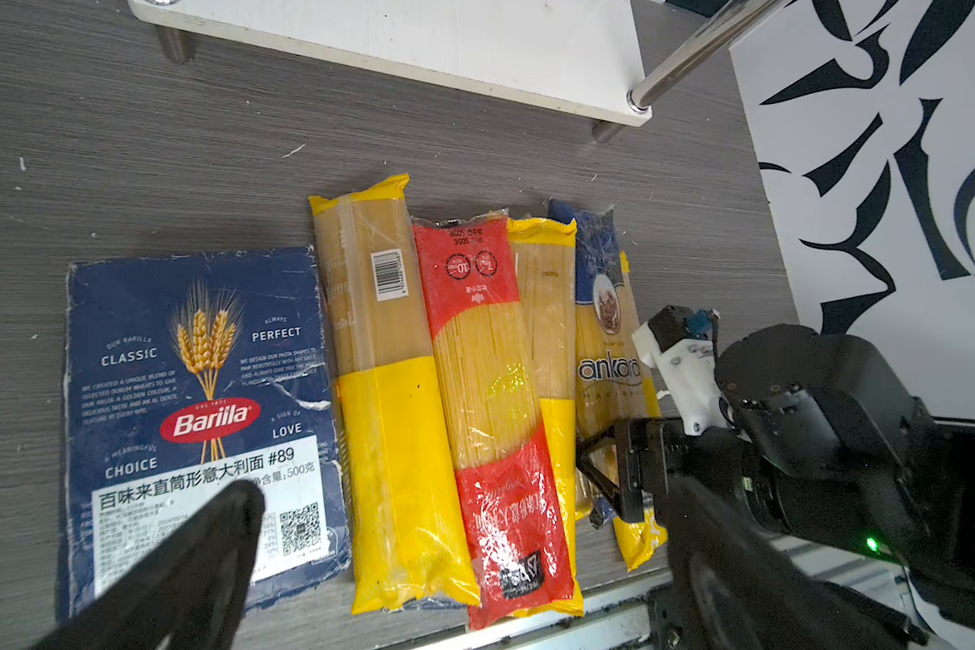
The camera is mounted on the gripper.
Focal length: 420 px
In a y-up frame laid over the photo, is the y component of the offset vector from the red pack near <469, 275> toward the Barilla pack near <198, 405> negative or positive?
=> negative
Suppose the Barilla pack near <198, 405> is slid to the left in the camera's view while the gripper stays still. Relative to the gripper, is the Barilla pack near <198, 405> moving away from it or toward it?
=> away from it
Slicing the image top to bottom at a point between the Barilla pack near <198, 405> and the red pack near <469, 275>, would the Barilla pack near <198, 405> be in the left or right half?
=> left
